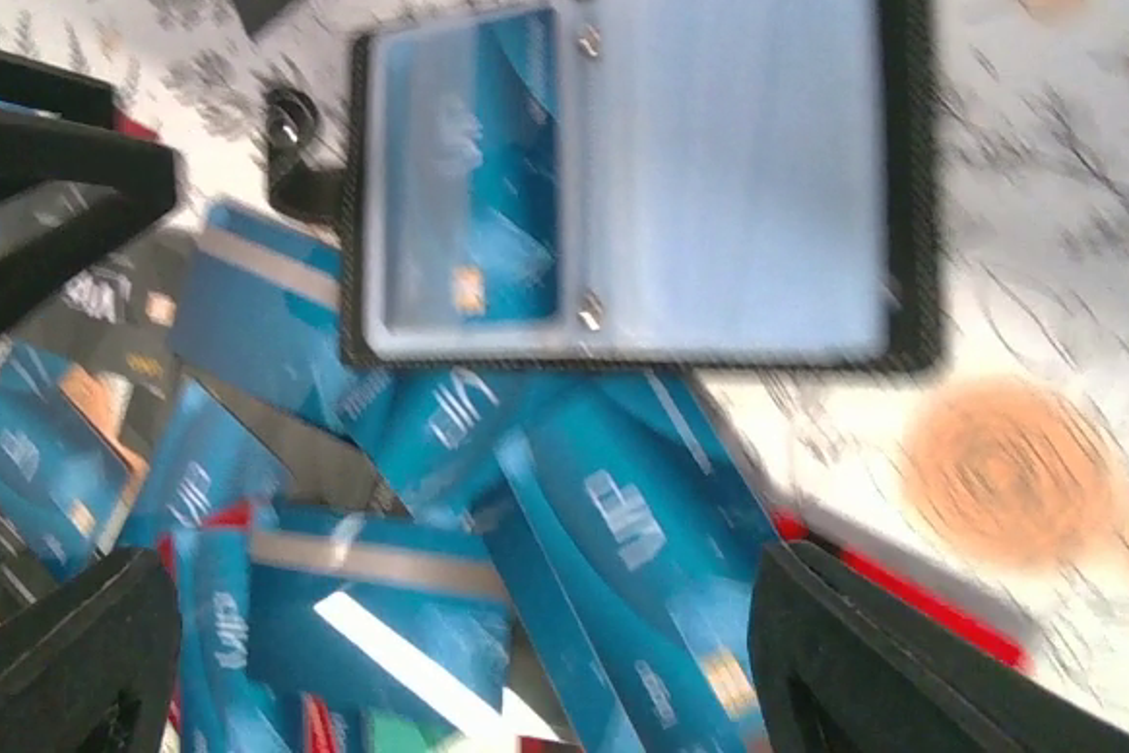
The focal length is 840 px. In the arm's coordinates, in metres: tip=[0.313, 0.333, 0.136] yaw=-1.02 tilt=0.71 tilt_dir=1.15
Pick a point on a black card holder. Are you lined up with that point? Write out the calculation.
Black card holder: at (586, 334)
Spot straight below the gripper: (694, 488)
Gap right in the picture ~ -0.025 m
Gap up in the picture ~ 0.038 m
Picture right, in the arm's axes = (cos(yaw), sin(yaw)) = (cos(-1.02), sin(-1.02)) = (0.523, -0.852)
Picture up, in the arm's axes = (-sin(yaw), cos(yaw)) = (0.852, 0.523)
Move = gap right * picture right + gap up * picture up = -0.025 * (0.523, -0.852) + 0.038 * (0.852, 0.523) = (0.019, 0.041) m
New position = tip + move = (0.313, 0.333) + (0.019, 0.041) = (0.332, 0.374) m
Length of the move = sqrt(0.019**2 + 0.041**2) = 0.045 m
Lined up (within 0.02 m)? 0.045 >= 0.02, so no
